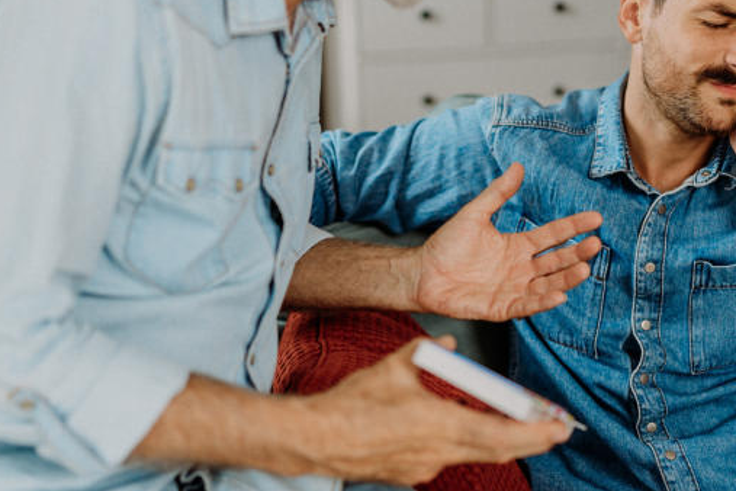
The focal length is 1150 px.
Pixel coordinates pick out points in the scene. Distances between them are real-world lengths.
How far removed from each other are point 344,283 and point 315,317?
0.07 meters

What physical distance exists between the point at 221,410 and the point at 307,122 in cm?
34

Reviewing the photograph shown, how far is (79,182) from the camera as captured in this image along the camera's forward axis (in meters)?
0.88

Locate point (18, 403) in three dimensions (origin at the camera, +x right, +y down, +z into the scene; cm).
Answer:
(-27, 12, 90)

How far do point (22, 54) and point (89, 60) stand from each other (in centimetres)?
5

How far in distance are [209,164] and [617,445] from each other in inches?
28.0

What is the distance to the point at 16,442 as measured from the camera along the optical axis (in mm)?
949

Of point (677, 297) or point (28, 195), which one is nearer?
point (28, 195)

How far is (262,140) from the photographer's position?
1.03 m

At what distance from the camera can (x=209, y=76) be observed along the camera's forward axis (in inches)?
37.9

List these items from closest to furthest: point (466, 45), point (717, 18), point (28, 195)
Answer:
1. point (28, 195)
2. point (717, 18)
3. point (466, 45)

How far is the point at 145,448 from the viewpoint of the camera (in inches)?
36.1

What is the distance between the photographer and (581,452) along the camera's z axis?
1.47 meters

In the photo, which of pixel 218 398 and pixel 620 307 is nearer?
pixel 218 398

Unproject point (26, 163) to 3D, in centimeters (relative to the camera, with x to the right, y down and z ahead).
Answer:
(-25, -6, 86)

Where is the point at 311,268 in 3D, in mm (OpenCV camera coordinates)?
(-66, 26, 1357)

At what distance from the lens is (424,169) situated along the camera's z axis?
153 cm

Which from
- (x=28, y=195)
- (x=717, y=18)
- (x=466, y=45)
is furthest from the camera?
(x=466, y=45)

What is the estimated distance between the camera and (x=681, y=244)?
1419 mm

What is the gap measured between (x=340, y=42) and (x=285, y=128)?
2304 millimetres

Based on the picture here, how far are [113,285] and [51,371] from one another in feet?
0.36

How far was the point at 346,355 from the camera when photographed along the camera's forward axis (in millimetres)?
1306

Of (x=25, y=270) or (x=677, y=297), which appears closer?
(x=25, y=270)
